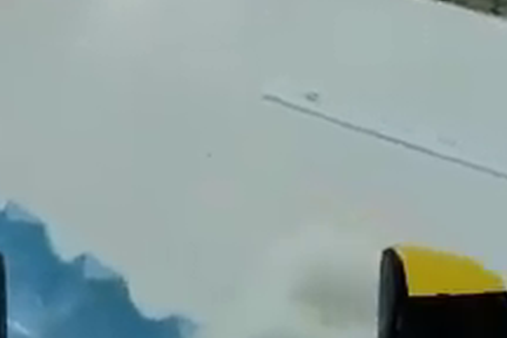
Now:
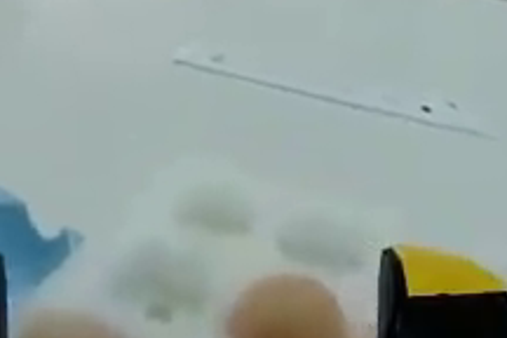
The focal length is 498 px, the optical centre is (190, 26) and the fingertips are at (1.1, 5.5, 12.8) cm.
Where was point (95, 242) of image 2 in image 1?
[181, 318]
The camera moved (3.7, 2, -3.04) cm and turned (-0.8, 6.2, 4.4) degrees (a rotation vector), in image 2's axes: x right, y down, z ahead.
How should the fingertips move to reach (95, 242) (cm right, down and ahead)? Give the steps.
In image 1: (181, 318)
Lens distortion: too large to triangulate
Depth by eye ~ 19.5 cm
Right of the camera ~ -4.1 cm
Down from the camera ~ 9.2 cm
From the fingertips = (right, down, depth) - fingertips = (-4.1, 9.2, 19.5) - (1.1, 5.5, 12.8) = (-5.2, 3.7, 6.7) cm
Between the fingers? no
